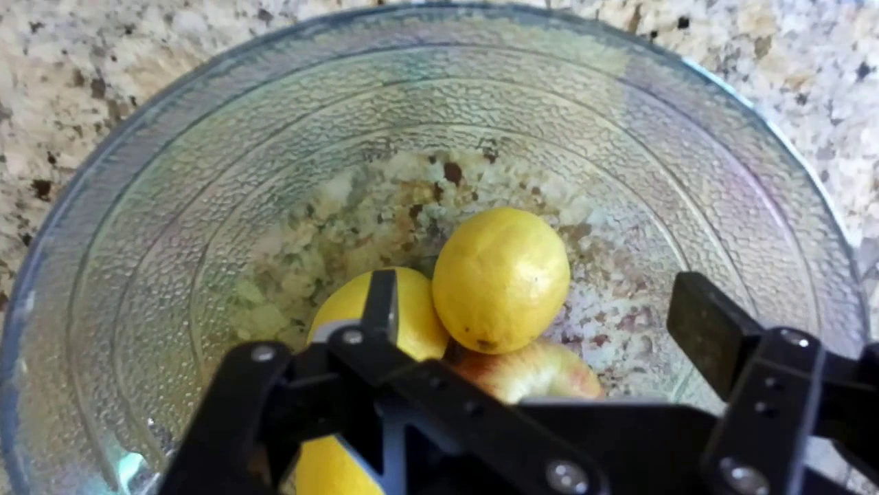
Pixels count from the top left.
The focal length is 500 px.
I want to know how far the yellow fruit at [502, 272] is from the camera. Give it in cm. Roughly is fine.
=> Roughly 19 centimeters.
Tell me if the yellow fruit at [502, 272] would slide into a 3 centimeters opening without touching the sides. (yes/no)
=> no
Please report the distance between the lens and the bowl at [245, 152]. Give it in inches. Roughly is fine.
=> About 7 inches.
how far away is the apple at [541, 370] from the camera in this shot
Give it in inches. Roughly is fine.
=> 8 inches.
